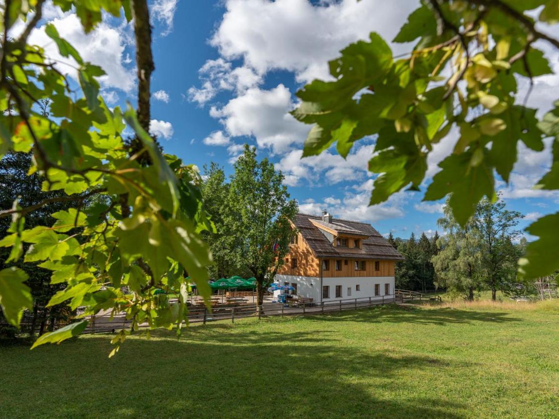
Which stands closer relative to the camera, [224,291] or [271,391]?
[271,391]

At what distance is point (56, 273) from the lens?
1.23 m

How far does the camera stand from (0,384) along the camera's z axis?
7.69m

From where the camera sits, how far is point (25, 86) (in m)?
0.88

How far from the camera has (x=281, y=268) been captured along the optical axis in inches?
984

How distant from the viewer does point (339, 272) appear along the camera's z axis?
24198mm

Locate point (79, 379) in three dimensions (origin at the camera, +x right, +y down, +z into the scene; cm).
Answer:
(-508, 432, 801)

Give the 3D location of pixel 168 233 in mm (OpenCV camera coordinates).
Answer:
(-194, 42, 547)

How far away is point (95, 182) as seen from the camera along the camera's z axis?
1184 millimetres

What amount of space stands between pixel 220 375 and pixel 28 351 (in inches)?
301

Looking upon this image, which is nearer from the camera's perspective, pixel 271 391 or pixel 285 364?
pixel 271 391

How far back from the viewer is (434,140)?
57 centimetres

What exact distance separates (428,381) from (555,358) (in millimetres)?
5947

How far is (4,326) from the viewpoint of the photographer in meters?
11.6

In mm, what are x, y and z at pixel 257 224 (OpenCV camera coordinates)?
(-1392, 955, 19763)

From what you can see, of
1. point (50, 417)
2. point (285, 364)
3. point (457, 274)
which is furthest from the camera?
point (457, 274)

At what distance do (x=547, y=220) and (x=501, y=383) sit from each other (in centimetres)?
1000

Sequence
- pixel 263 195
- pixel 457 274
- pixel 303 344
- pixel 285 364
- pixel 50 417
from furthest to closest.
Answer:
pixel 457 274, pixel 263 195, pixel 303 344, pixel 285 364, pixel 50 417

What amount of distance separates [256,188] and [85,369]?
1350cm

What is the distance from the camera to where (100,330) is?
44.0 ft

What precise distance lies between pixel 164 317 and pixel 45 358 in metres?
11.8

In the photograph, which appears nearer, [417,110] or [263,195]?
[417,110]

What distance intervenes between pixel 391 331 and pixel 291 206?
9.66m
